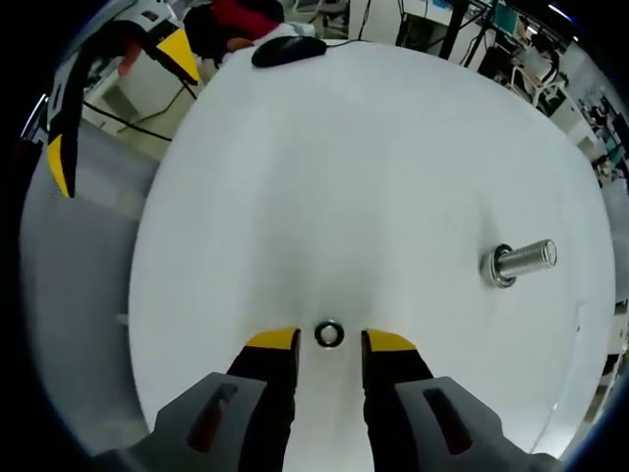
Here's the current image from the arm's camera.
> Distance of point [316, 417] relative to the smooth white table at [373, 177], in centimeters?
About 18.2 centimeters
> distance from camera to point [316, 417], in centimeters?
About 10.7 centimeters
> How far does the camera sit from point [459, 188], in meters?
About 0.148 meters
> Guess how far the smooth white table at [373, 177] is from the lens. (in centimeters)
About 15.1 centimeters
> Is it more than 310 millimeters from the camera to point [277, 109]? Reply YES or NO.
NO
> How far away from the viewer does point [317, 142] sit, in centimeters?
About 16.2 centimeters
